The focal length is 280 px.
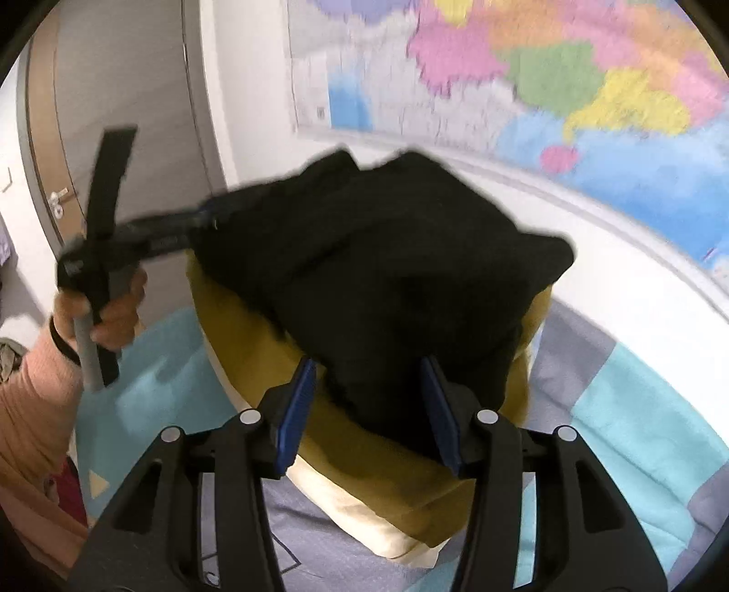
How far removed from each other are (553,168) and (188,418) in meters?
0.403

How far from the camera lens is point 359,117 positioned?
13.19 inches

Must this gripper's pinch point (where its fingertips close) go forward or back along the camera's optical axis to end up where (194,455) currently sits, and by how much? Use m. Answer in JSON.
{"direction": "back", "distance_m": 0.071}

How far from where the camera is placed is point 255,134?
26.58 inches

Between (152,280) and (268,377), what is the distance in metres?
1.329

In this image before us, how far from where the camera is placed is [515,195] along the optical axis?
0.227 metres

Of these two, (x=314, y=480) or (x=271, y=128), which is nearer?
(x=314, y=480)

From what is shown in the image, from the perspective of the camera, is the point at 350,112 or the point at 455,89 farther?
the point at 350,112

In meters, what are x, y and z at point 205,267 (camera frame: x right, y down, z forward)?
(-0.151, -0.027, 0.226)

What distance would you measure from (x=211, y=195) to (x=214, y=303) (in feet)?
3.594

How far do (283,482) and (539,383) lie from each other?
0.250 metres

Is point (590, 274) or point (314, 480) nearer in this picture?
point (314, 480)

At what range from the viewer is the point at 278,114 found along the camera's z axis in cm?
51.4

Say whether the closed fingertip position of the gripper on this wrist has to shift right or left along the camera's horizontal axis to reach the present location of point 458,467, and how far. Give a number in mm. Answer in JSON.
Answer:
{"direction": "right", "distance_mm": 22}

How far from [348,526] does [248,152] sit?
0.992 m

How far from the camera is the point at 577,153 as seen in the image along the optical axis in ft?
0.505

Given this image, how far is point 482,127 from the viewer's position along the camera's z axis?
0.701 ft

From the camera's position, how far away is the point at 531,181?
20.5 centimetres

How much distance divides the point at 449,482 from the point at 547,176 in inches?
9.40

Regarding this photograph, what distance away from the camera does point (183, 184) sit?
0.927 meters

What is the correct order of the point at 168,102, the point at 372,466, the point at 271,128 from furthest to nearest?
1. the point at 168,102
2. the point at 271,128
3. the point at 372,466

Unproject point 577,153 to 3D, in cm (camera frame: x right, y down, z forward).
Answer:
(16.5, -11.4, 15.3)

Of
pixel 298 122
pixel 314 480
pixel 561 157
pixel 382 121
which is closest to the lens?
pixel 314 480

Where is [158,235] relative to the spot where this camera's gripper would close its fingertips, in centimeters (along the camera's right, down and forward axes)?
(-14.7, -7.9, 2.1)

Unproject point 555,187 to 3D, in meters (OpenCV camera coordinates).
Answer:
(0.159, -0.094, 0.188)

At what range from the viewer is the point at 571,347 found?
21.6 centimetres

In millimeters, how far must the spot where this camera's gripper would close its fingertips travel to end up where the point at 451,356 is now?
40
